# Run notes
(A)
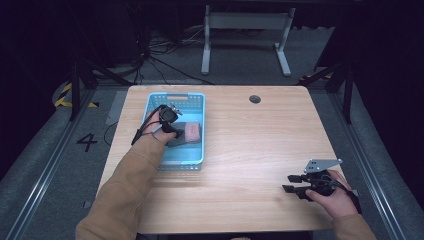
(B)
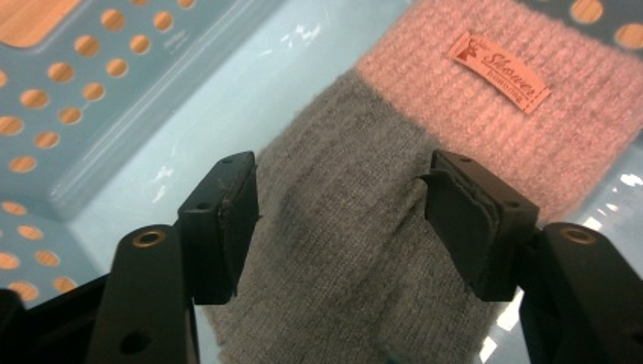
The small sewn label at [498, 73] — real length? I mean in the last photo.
approximately 4.4 centimeters
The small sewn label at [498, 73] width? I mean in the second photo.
approximately 1.4 centimeters
